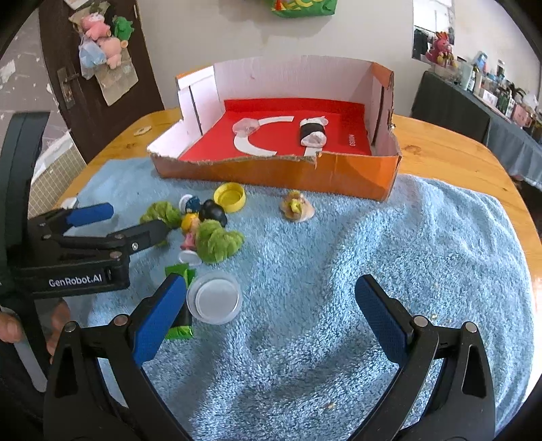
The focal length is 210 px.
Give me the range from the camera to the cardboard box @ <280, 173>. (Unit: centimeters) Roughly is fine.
around 19 centimeters
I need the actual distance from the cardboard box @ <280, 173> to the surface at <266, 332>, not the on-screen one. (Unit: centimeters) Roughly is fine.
around 13 centimeters
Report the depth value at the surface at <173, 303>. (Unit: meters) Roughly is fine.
around 0.09 meters
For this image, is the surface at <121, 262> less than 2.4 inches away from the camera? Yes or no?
no
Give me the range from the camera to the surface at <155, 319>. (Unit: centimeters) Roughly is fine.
around 7 centimeters
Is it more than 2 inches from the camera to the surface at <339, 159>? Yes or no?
yes
